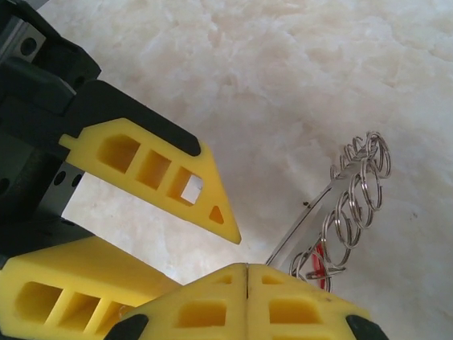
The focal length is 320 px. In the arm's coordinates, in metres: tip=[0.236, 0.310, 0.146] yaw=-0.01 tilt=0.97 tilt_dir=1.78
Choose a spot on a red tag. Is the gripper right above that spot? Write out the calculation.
Red tag: at (317, 259)
Where the gripper would land: (308, 304)
Error right in the image ≈ 0.009 m
Error up in the image ≈ 0.029 m
Image right, in the arm's axes = (cos(yaw), sin(yaw)) = (cos(-0.01), sin(-0.01)) = (1.000, -0.010)
Image up, in the arm's axes = (-sin(yaw), cos(yaw)) = (0.010, 1.000)
Move = error right × image right + error up × image up = 0.009 × (1.000, -0.010) + 0.029 × (0.010, 1.000) = (0.009, 0.029) m
New position = tip + move = (0.236, 0.310) + (0.009, 0.029) = (0.245, 0.339) m
Distance to move = √(0.009² + 0.029²) = 0.030 m
Lined up (within 0.02 m)? 0.030 ≥ 0.02, so no
